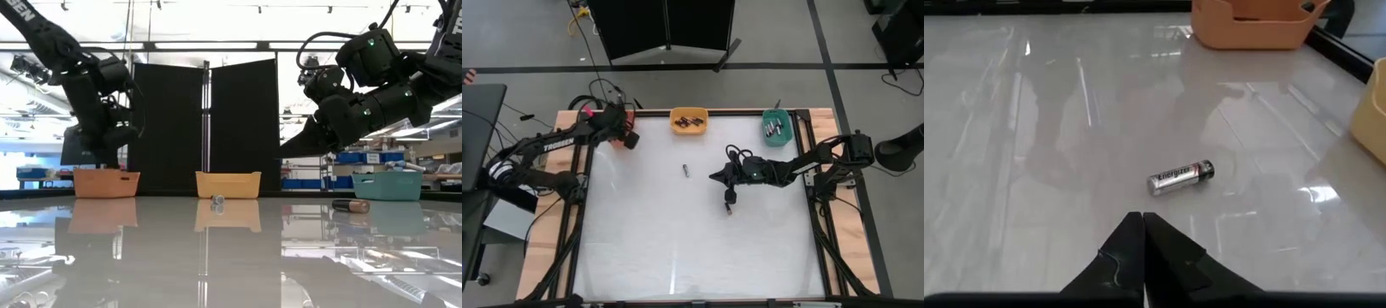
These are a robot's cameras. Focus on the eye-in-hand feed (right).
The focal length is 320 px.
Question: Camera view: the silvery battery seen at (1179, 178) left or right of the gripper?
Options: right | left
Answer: right

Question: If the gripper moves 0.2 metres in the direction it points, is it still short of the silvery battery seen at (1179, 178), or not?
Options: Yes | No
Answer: No

